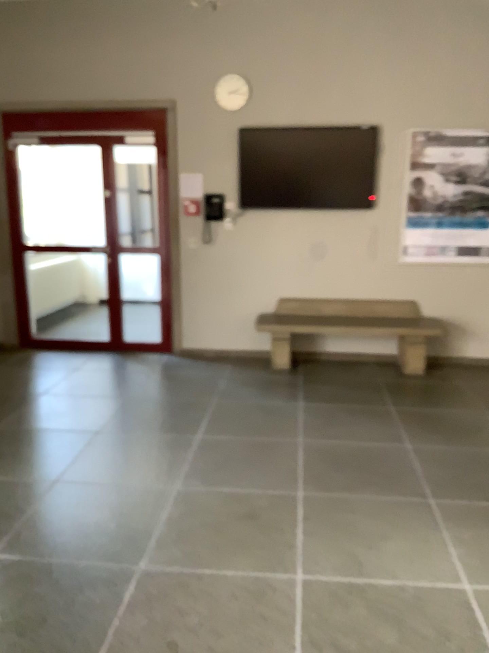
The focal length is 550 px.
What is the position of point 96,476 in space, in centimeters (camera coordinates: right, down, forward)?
(-83, 89, 311)

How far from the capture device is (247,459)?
3330 mm

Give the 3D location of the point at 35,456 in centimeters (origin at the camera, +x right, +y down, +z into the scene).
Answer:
(-127, 84, 335)

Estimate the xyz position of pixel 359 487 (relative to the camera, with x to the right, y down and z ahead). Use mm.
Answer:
(634, 919, 3006)

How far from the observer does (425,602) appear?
85.0 inches

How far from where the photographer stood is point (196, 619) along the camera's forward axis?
2062 mm

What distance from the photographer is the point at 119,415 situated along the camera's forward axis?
13.1 ft

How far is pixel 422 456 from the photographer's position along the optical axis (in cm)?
336

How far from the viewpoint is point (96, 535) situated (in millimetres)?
2576

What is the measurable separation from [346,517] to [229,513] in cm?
58

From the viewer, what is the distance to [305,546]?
98.3 inches

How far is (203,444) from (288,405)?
919 millimetres

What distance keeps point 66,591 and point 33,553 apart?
327mm

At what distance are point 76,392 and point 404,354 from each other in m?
2.86

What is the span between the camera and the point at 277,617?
207 cm

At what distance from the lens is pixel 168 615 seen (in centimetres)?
209

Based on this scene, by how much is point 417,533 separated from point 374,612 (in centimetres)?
60
